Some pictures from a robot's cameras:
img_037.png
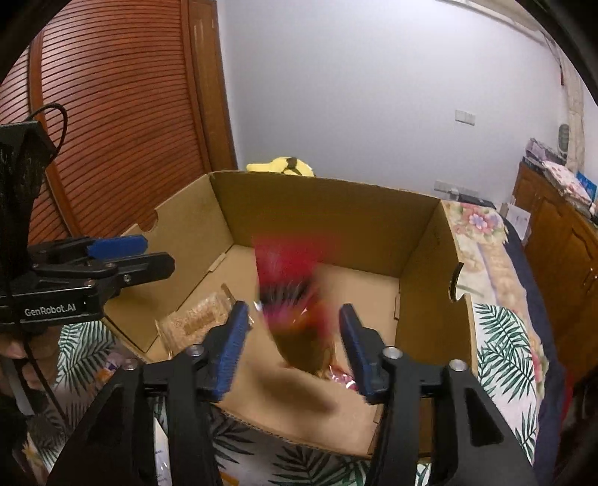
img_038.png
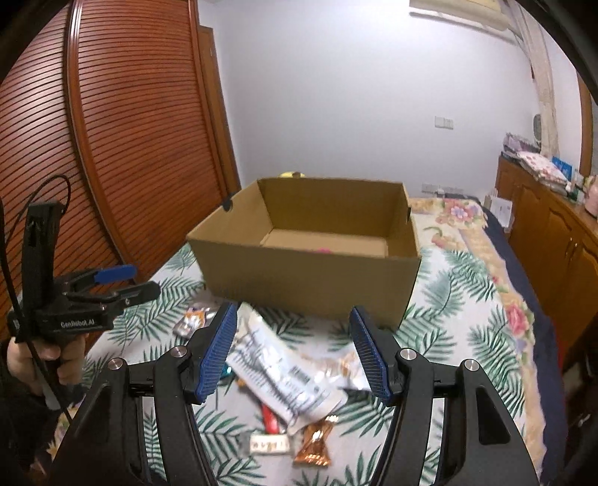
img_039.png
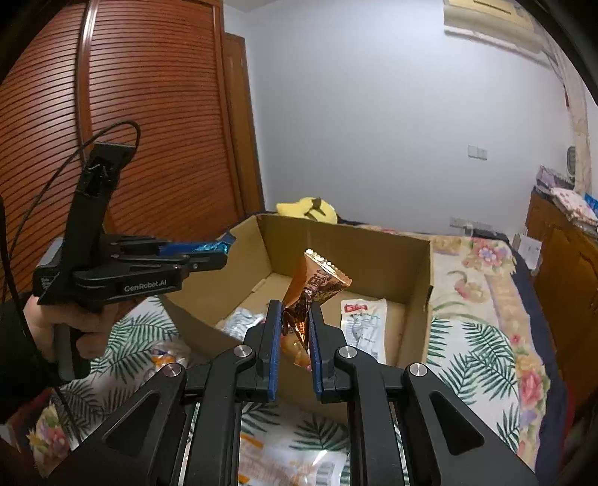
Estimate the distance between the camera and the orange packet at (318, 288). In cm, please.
12.8
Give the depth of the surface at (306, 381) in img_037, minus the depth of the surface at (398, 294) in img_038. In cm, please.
-4.8
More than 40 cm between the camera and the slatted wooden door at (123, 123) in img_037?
yes
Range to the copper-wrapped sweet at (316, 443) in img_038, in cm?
16.7
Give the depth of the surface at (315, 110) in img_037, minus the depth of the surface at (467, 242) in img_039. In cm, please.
65.4
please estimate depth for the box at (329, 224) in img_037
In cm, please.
28.3
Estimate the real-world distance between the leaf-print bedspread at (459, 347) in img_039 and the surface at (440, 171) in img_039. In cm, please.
169.9
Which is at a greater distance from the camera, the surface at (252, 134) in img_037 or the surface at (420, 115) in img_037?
surface at (252, 134) in img_037
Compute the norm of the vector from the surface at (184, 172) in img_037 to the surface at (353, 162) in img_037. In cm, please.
133.6
